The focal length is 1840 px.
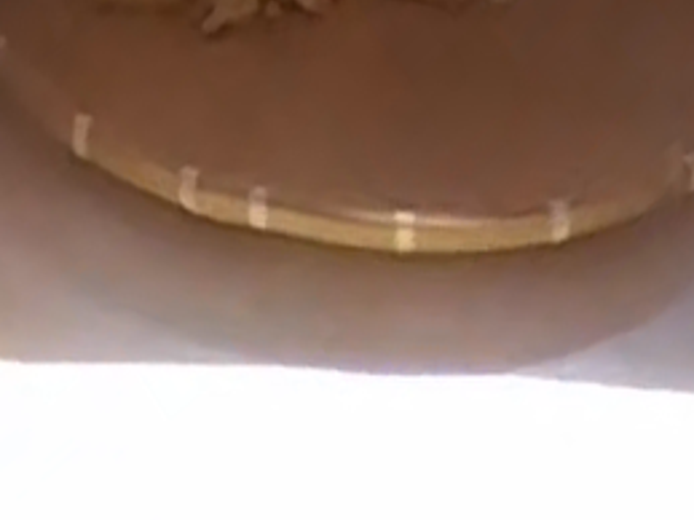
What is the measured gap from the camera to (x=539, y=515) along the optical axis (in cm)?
86.1

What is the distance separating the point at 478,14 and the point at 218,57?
0.154m

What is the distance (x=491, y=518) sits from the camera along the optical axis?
0.868 metres

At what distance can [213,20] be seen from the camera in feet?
3.526

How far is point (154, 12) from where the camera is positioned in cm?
108.4

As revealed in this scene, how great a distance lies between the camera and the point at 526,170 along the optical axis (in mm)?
991

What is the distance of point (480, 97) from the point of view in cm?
103.6

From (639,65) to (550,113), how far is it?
0.054 m

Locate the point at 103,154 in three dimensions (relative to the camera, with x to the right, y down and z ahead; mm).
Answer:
(-125, -54, 937)

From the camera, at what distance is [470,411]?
2.863ft

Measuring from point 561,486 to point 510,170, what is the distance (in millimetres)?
206

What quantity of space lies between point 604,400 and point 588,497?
4.5 centimetres

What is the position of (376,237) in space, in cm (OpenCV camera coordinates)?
(1.4, -1.1, 90.0)

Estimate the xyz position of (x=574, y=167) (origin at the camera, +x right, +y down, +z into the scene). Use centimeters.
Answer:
(12.0, -4.9, 97.6)

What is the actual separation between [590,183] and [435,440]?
6.96 inches

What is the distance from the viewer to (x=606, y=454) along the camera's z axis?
0.859 m

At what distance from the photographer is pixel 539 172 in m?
0.984

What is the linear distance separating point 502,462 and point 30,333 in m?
0.251
